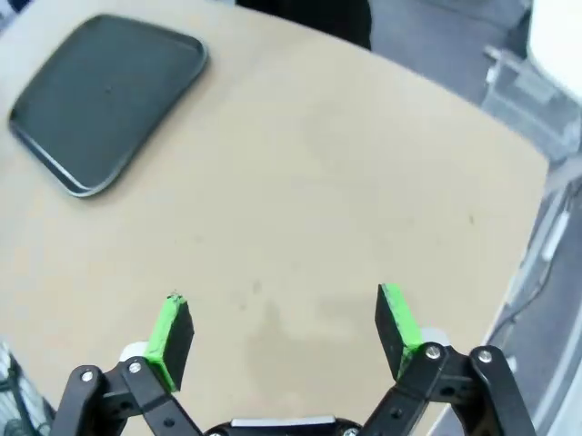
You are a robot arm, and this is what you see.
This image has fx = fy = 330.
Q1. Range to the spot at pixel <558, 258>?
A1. 1.112m.

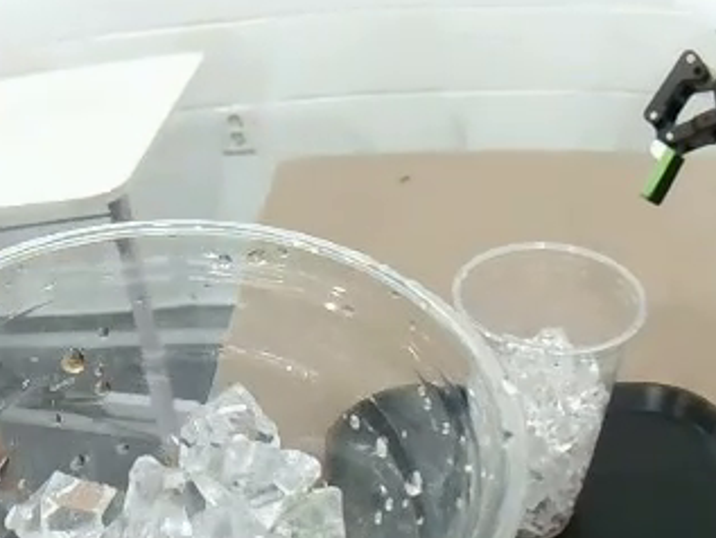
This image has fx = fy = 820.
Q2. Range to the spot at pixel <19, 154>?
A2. 0.985m.

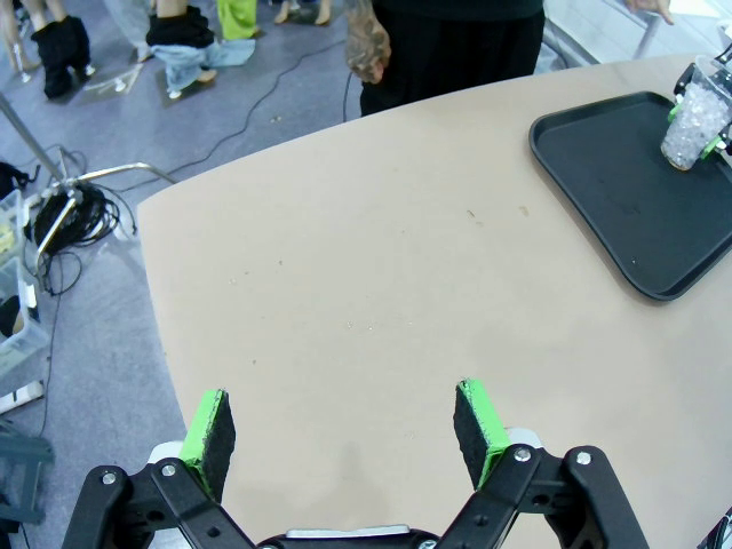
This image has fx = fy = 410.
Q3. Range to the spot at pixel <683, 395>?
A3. 0.309m.

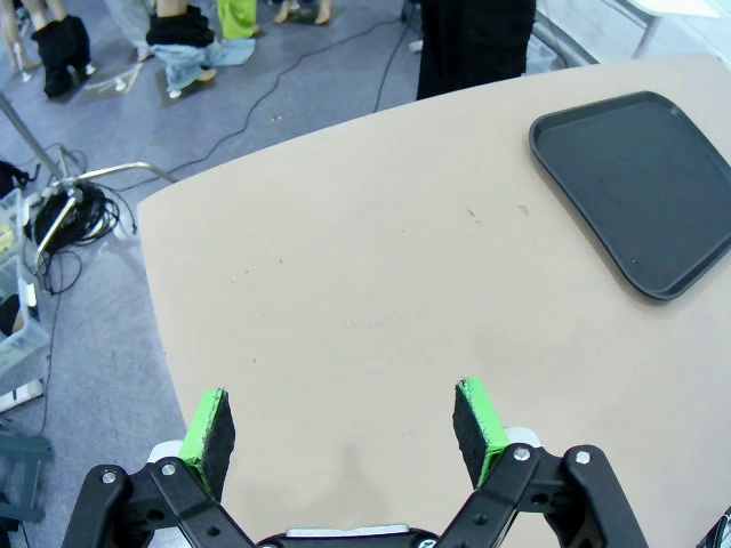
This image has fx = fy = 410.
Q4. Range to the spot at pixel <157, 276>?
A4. 0.365m.

